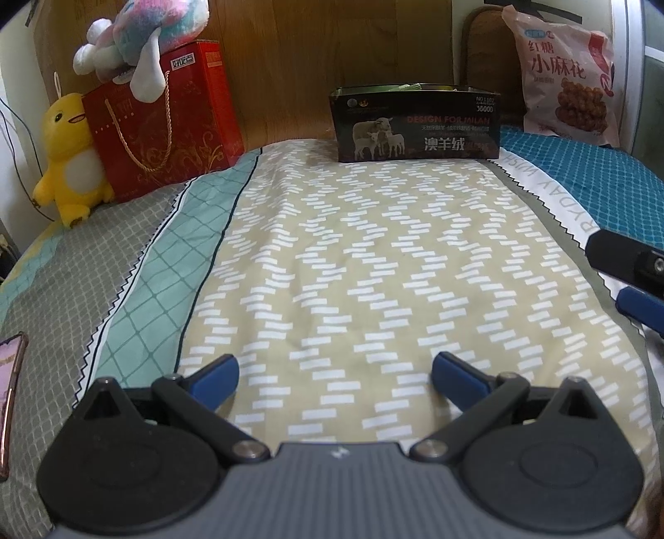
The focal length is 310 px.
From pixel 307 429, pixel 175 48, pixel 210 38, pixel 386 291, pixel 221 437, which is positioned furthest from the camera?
pixel 210 38

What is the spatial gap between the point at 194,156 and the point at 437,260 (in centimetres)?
34.3

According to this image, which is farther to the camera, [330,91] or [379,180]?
[330,91]

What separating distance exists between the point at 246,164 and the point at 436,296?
1.022 feet

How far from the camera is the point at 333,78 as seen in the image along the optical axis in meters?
0.392

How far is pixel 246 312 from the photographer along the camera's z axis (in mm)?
173

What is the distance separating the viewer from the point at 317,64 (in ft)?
1.228

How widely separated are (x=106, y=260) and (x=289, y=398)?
25.6 centimetres

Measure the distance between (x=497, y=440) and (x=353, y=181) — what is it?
0.272m

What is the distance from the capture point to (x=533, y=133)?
0.347 meters

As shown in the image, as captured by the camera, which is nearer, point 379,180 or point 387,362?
point 387,362

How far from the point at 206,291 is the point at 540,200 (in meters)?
0.285

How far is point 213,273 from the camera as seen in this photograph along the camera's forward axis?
0.682 feet

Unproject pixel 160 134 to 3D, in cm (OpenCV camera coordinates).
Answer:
(-23.9, -19.8, 32.4)

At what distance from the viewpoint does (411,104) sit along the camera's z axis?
284 mm

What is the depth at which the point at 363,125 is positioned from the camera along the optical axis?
305 millimetres

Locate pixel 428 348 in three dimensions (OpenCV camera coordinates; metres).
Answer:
(0.045, 0.033, 0.149)

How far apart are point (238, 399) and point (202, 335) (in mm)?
48

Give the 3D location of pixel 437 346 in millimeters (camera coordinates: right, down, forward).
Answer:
(49, 33, 149)

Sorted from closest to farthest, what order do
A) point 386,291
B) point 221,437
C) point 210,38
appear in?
point 221,437 < point 386,291 < point 210,38

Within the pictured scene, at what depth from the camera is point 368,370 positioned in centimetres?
14.5

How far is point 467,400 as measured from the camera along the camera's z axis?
0.102m

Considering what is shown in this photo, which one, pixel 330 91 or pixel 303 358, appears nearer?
pixel 303 358
